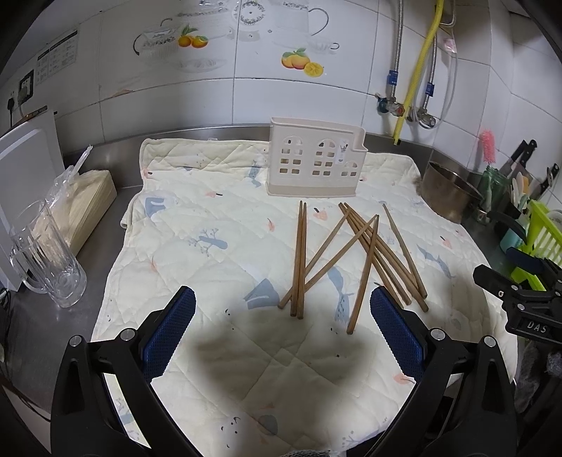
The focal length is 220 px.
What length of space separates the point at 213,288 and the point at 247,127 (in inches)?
13.52

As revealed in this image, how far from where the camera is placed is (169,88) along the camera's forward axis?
0.348 meters

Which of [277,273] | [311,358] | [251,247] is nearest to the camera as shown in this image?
[311,358]

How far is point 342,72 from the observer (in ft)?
1.333

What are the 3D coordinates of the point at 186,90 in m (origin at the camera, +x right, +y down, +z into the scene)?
(-0.206, -0.293, 0.362)

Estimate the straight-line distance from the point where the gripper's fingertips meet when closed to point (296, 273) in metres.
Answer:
0.144

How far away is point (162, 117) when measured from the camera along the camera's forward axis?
38.3cm

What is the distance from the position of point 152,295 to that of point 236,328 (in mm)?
112

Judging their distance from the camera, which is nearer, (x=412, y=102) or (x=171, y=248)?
(x=171, y=248)

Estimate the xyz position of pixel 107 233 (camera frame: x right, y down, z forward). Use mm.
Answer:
(-322, 11, 300)

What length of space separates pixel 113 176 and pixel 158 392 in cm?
48.3

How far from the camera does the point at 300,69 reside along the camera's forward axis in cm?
38.9

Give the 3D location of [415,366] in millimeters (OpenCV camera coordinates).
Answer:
(47, 50, 55)

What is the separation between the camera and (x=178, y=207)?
351 mm

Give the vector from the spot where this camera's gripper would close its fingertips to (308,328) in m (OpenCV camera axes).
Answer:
(0.028, 0.074, 0.084)

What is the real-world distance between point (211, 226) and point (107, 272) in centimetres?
18.7

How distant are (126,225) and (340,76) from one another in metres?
0.545

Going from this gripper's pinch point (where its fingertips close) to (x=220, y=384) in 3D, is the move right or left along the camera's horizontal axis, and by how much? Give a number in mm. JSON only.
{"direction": "left", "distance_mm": 58}

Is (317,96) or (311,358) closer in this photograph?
(311,358)

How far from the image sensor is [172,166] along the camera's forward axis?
415 mm

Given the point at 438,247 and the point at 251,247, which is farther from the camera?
the point at 438,247

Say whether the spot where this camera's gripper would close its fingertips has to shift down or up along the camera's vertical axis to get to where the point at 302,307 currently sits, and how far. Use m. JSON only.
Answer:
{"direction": "down", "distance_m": 0.056}

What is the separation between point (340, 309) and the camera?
0.235 metres

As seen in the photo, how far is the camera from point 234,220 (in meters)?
0.348

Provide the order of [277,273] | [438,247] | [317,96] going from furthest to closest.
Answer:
[317,96], [438,247], [277,273]

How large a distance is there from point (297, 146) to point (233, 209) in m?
0.158

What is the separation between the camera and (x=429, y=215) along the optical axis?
42.6 cm
